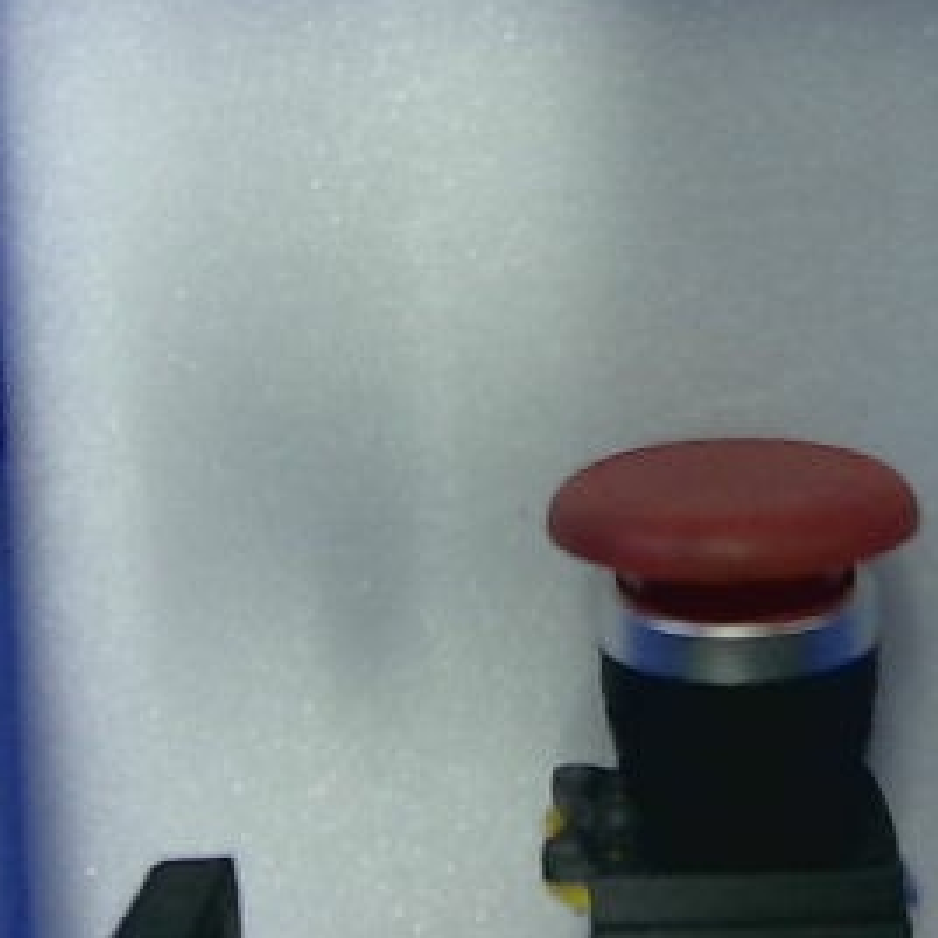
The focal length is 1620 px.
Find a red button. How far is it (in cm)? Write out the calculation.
Location: (691, 512)
Edge pixels: (551, 514), (918, 514)
Apparent size = 918 - 551 = 367 px
Actual size ≈ 3.7 cm
Depth = focal length × actual size / apparent size = 1620 × 3.7 / 367 = 16.3 cm
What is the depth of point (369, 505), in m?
0.19
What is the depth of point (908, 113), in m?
0.19
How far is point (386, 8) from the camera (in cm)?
18.6
